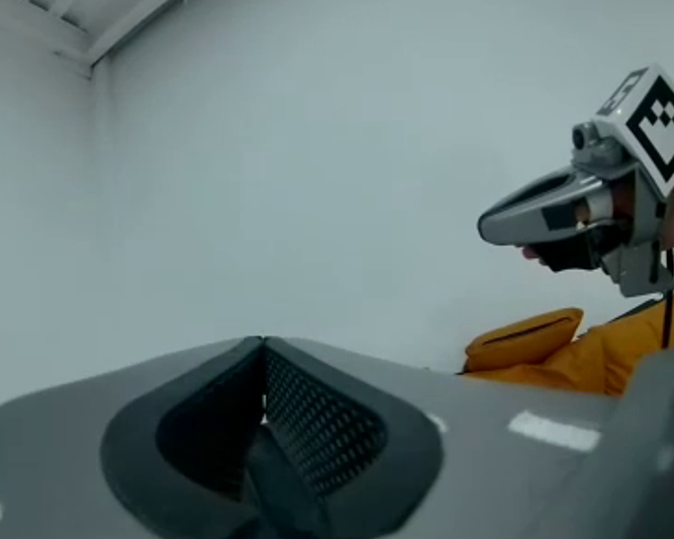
**Question:** Distance of pixel (355,322) from the lens (cm)? Number only.
**Answer:** 104.9

**Question:** Distance of pixel (54,76) from the lens (cm)? Number only.
**Answer:** 85.1

**Question:** Distance of pixel (464,65) from the lens (cm)? Number only.
**Answer:** 85.0

**Question:** Distance of pixel (388,24) from the lens (cm)? Number only.
**Answer:** 86.7

**Question:** Distance of pixel (252,71) from the lens (cm)? Number only.
**Answer:** 99.5

**Question:** Distance of pixel (61,10) from the lens (cm)? Number only.
**Answer:** 67.8

**Question:** Find the distance between pixel (54,76) and pixel (464,65). In cm, please. Number only.
**Answer:** 220.1

**Question:** Can you measure pixel (388,24) to pixel (61,10) (cm)? Number only.
**Answer:** 197.2

